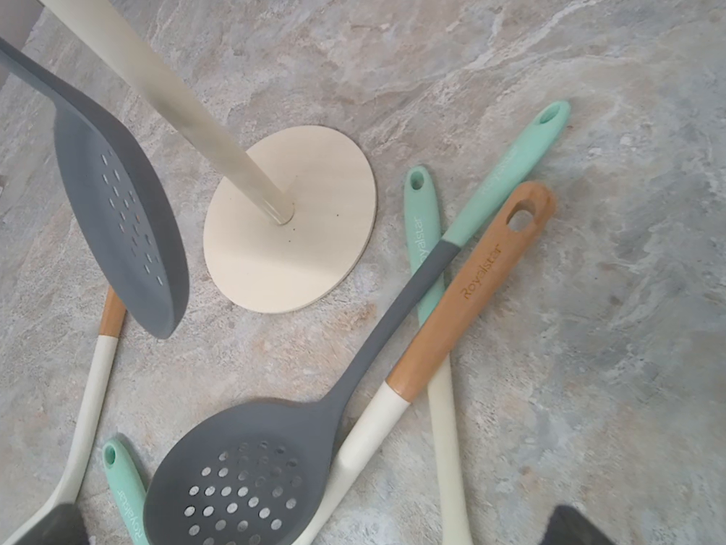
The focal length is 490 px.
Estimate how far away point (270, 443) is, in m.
0.30
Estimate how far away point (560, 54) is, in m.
0.32
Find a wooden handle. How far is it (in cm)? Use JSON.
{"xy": [502, 244], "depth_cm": 25.3}
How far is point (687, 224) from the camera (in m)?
0.26
